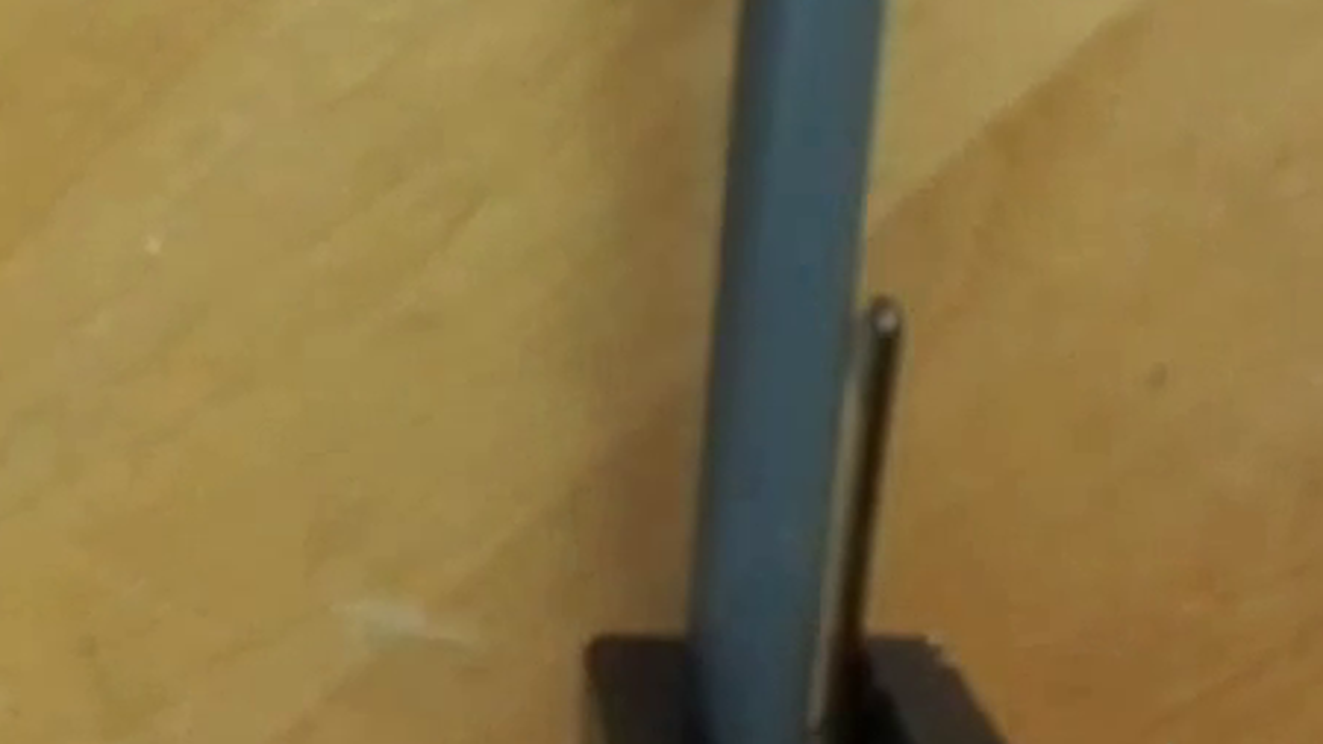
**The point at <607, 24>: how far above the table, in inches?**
0.0 inches

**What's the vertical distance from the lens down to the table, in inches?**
7.0 inches

